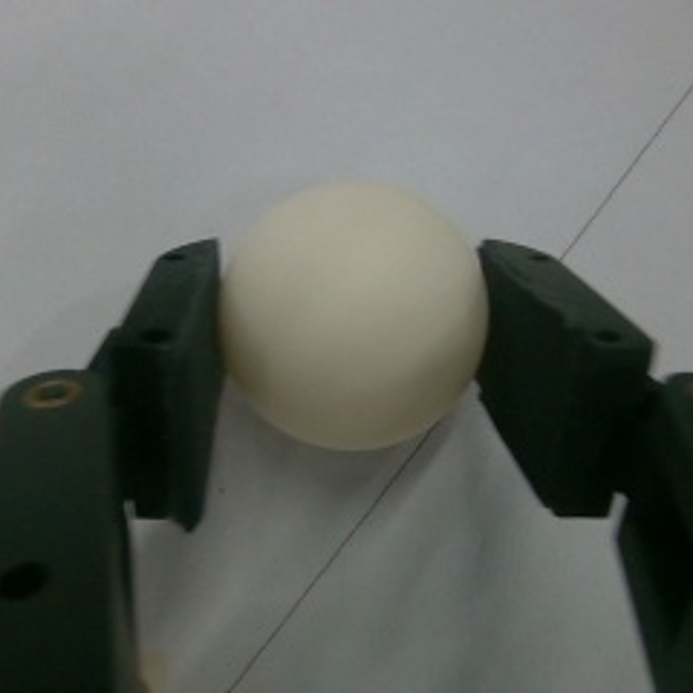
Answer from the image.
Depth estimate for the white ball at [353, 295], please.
About 8.0 centimeters.
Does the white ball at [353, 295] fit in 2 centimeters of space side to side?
No.
